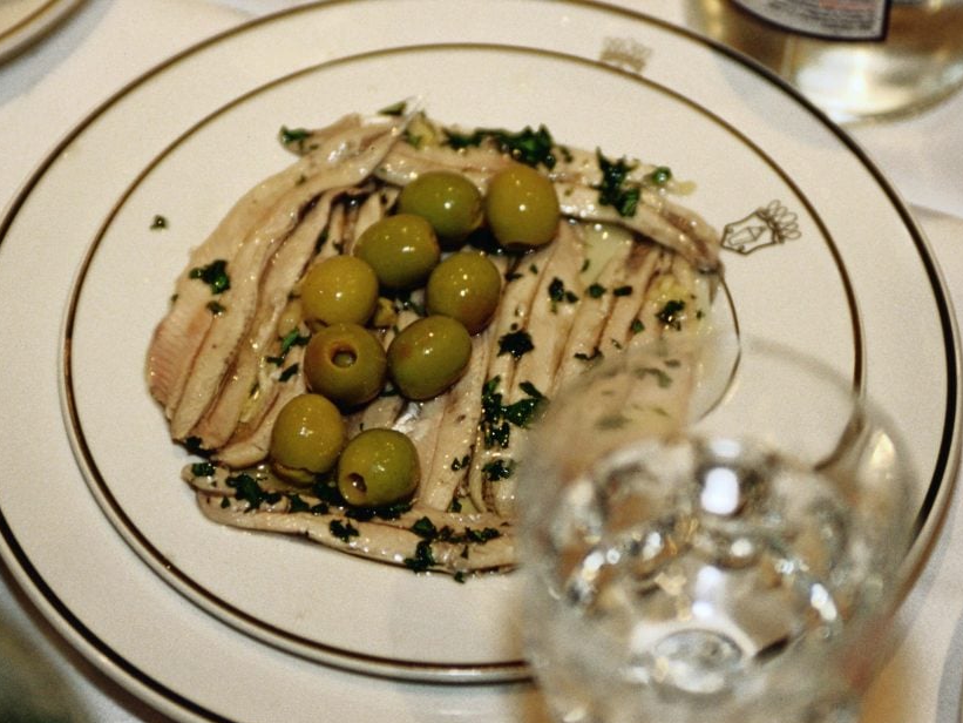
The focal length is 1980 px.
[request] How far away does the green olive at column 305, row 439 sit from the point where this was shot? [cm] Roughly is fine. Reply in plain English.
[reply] Looks like 52 centimetres.
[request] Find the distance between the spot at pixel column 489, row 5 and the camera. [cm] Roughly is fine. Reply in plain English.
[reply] Around 61 centimetres.
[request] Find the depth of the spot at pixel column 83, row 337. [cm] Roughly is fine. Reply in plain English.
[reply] 54 centimetres or so.
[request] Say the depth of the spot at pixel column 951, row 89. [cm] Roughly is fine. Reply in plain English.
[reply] Its depth is about 61 centimetres.
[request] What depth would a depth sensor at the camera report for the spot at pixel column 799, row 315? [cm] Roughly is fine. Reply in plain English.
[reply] I'd estimate 54 centimetres.
